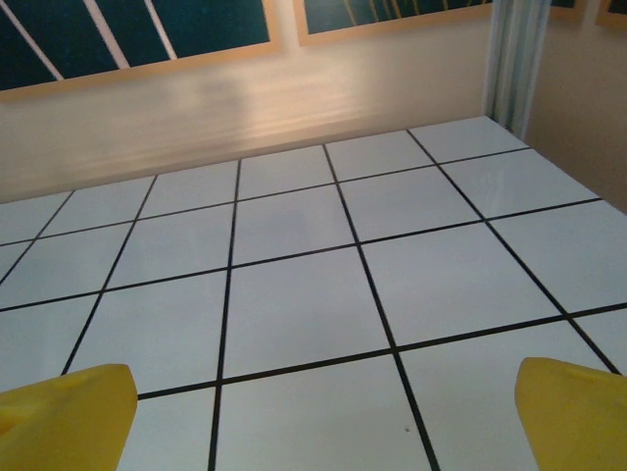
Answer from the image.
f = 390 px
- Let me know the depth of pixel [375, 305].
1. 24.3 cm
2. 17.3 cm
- 1
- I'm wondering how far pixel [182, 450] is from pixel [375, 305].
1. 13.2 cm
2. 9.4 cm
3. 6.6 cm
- 1
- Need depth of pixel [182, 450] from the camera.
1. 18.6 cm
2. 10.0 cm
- 1
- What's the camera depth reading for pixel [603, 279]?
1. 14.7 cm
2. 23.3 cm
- 2
